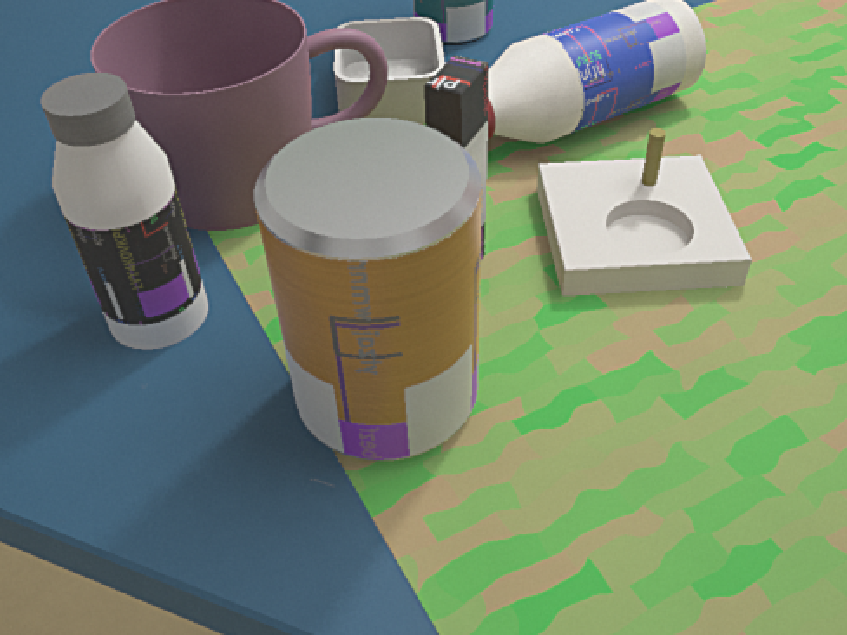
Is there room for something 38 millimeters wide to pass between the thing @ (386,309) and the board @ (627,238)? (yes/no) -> yes
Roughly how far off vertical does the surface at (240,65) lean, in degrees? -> 6
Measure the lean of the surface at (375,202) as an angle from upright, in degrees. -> 90
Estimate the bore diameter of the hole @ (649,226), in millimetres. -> 40
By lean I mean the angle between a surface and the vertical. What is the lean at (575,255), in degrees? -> 90
